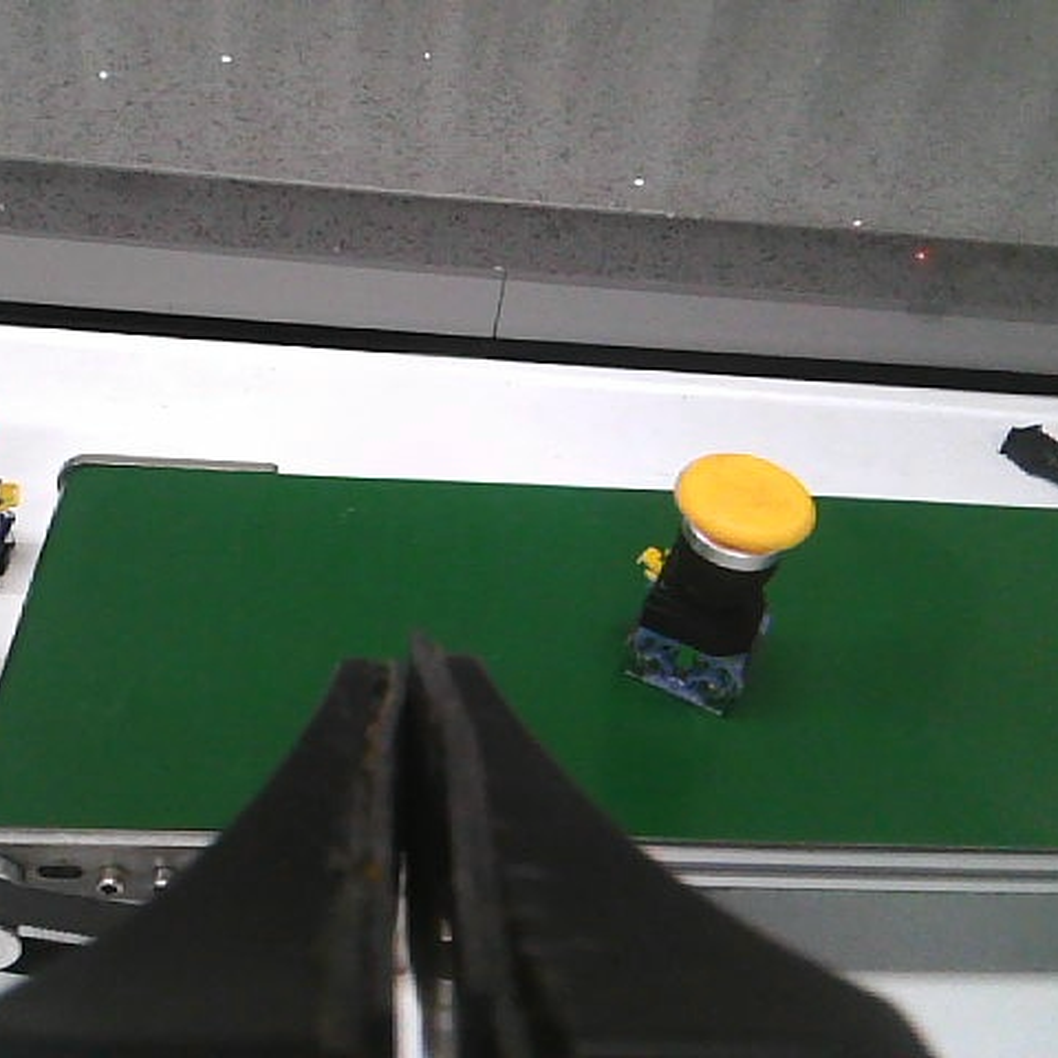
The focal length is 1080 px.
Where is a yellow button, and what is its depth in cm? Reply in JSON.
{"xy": [748, 505], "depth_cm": 30.8}
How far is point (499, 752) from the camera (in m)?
0.090
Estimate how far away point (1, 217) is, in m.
0.544
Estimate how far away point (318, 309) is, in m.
0.585
